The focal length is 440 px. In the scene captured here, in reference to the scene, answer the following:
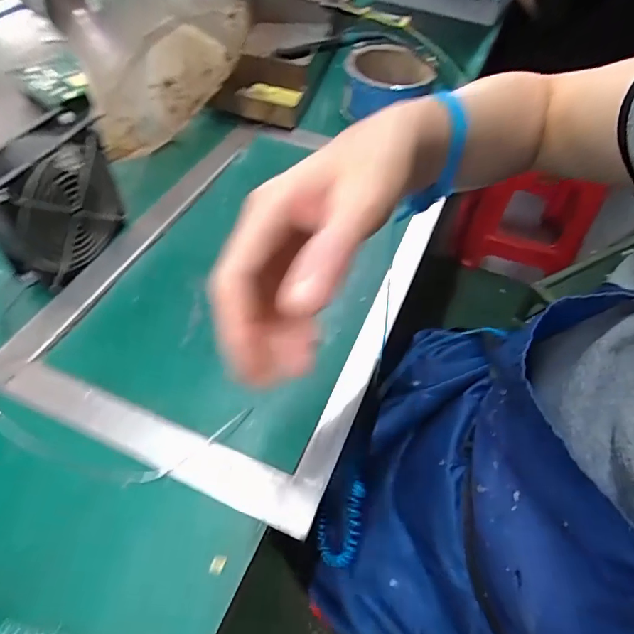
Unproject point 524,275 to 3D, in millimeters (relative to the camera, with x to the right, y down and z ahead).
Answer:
(718, -144, 1521)

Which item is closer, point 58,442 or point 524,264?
point 58,442

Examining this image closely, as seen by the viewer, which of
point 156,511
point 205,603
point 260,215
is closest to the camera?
point 260,215

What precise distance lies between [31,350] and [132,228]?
16.8 centimetres

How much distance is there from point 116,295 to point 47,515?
0.653 feet

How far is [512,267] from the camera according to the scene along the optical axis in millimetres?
1520

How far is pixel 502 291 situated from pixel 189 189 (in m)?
1.236

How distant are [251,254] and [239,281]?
0.013m

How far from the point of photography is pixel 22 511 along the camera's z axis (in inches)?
11.85

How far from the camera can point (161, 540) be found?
296mm

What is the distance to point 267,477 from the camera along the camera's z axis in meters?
0.319

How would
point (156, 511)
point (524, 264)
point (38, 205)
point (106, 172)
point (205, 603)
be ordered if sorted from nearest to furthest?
point (205, 603)
point (156, 511)
point (38, 205)
point (106, 172)
point (524, 264)

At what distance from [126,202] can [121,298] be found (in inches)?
4.90

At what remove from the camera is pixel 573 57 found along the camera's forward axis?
1022 millimetres

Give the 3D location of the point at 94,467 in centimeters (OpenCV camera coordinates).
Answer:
(-16.0, 10.9, 31.8)

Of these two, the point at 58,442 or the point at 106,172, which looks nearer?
the point at 58,442

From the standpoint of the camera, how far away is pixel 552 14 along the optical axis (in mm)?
932

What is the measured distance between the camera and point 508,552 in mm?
278

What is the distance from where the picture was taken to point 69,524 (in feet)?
0.984

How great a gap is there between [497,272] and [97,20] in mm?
1391

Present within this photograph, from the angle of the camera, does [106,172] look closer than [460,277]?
Yes

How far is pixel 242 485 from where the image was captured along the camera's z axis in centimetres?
31.3

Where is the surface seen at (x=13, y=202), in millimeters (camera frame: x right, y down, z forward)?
(-232, -88, 337)
